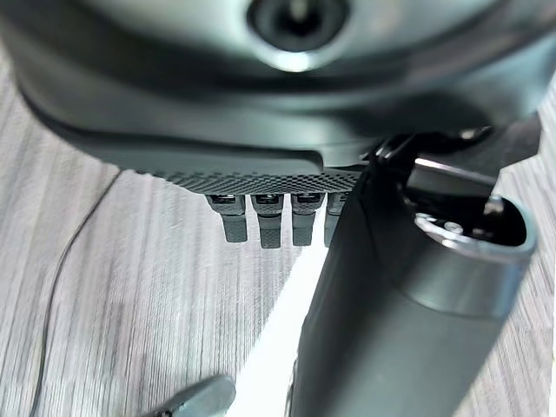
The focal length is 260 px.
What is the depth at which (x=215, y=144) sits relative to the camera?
0.063m

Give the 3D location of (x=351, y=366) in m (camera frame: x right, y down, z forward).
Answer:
(0.019, 0.046, 0.082)

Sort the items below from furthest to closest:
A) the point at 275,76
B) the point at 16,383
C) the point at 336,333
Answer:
the point at 16,383
the point at 336,333
the point at 275,76

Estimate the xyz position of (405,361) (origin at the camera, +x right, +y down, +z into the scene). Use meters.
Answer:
(0.035, 0.043, 0.080)

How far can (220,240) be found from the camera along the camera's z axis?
1.931 feet

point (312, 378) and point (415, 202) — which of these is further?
point (312, 378)

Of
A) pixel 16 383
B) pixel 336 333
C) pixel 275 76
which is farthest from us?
pixel 16 383

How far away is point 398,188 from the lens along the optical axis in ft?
0.217

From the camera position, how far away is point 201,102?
2.09 inches

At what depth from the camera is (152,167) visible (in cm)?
7.2

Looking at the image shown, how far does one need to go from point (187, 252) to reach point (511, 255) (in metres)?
0.593

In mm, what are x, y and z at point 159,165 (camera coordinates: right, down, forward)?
(-35, -14, 71)

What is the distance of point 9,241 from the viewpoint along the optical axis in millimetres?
541

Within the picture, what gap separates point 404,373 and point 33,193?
0.787m

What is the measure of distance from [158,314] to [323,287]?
1.815ft

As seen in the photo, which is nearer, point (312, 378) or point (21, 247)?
point (312, 378)

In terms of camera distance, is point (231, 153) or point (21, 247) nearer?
point (231, 153)

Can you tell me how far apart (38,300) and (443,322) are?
715 millimetres

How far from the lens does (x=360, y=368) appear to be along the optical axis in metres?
0.081

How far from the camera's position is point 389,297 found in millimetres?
68

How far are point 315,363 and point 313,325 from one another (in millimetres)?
13

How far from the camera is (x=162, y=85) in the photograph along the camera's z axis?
5.0 cm

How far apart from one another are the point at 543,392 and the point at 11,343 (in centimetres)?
109.0
